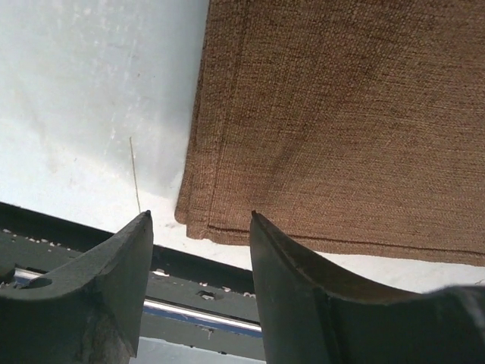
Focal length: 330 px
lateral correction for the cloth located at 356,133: Right
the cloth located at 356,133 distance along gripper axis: 10 millimetres
